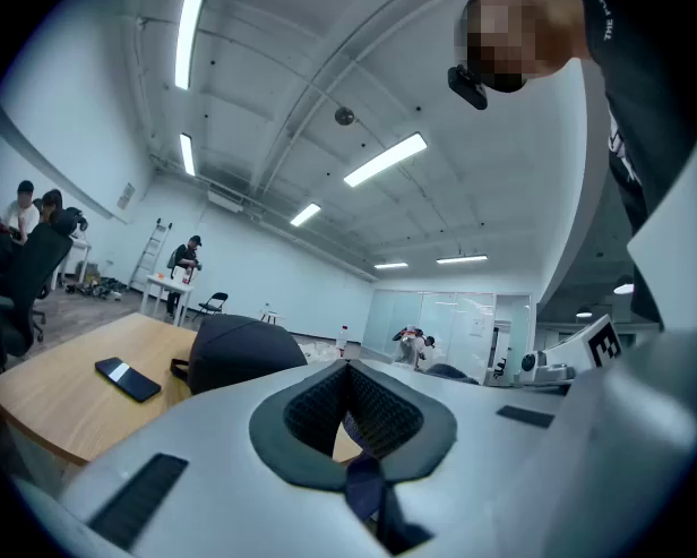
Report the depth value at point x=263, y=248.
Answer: 4.55 metres
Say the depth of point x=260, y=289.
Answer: 4.48 metres
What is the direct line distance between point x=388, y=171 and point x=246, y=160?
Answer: 2.98 metres
